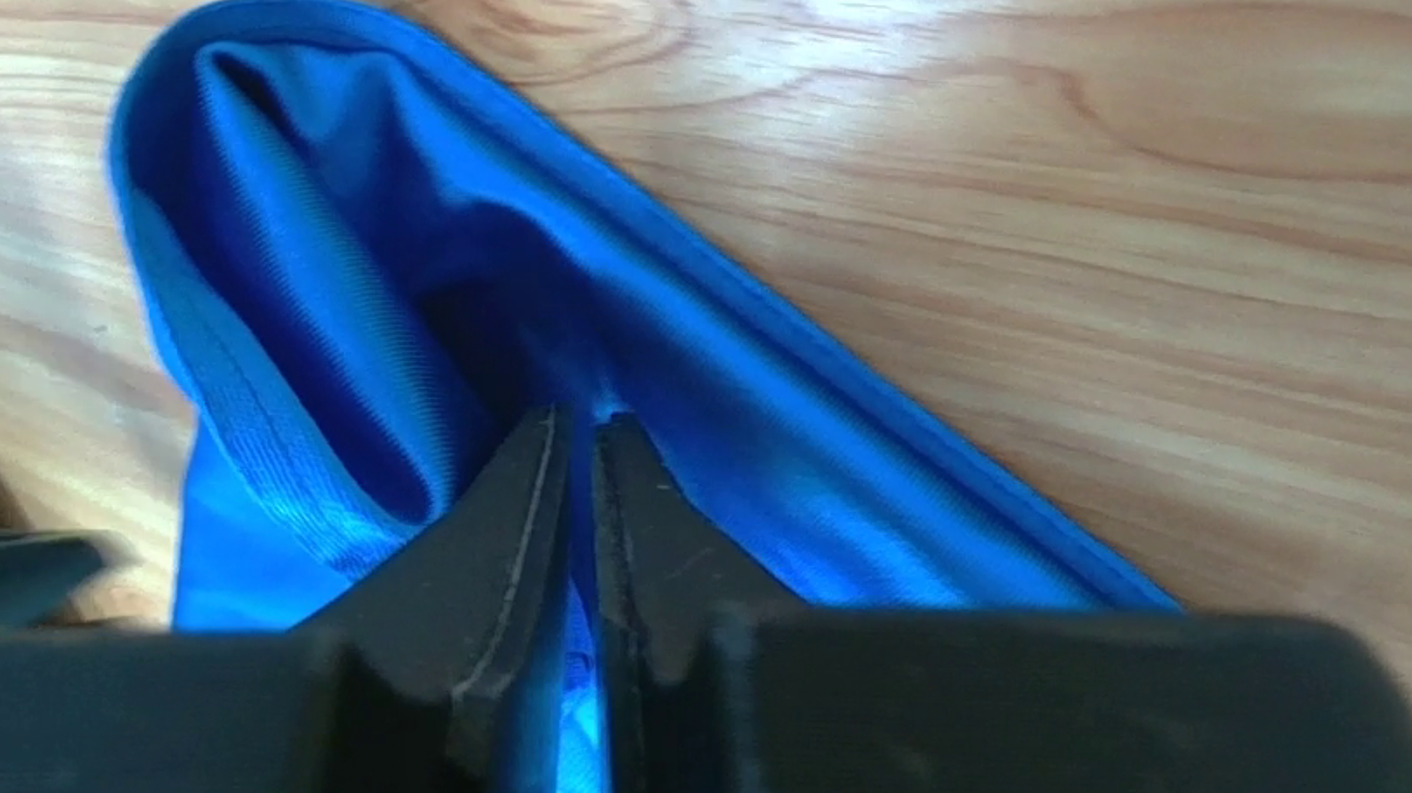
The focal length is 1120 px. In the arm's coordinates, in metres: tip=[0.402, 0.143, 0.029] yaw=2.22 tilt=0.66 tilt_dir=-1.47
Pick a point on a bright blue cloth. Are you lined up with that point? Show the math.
Bright blue cloth: at (412, 275)
Spot straight below the gripper: (629, 377)
Offset right in the picture ≈ -0.032 m
Offset up in the picture ≈ 0.011 m
Picture right, in the arm's axes = (cos(yaw), sin(yaw)) = (cos(2.22), sin(2.22)) = (-0.605, 0.797)
Picture up, in the arm's axes = (-sin(yaw), cos(yaw)) = (-0.797, -0.605)
Move = offset right × picture right + offset up × picture up = -0.032 × (-0.605, 0.797) + 0.011 × (-0.797, -0.605) = (0.011, -0.032) m
Target = tip + move = (0.402, 0.143) + (0.011, -0.032) = (0.413, 0.111) m
Distance to move = √(0.011² + (-0.032)²) = 0.034 m
Lined up (within 0.02 m)? 0.034 ≥ 0.02, so no
